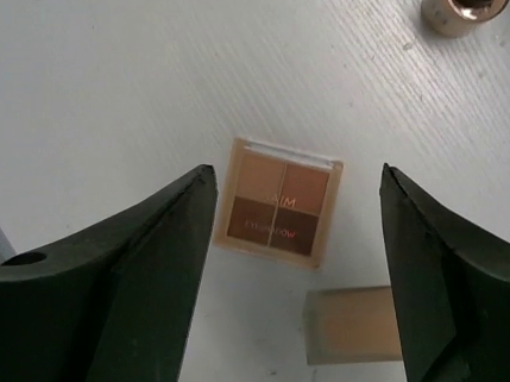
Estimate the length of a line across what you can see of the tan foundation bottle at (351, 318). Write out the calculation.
Physical size ≈ 4.1 cm
Opposite edges: (350, 288), (354, 361)
Size in the image = √((354 − 350)² + (361 − 288)²) = 73 px
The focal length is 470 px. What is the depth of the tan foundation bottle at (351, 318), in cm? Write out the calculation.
Distance from the camera = focal length × physical size / size in the image = 470 × 4.1 / 73 = 26.4 cm
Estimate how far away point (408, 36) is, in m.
0.28
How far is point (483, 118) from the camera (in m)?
0.28
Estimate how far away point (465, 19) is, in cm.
22.9
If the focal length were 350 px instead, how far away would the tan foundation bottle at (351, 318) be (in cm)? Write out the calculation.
Distance from the camera = focal length × physical size / size in the image = 350 × 4.1 / 73 = 19.7 cm
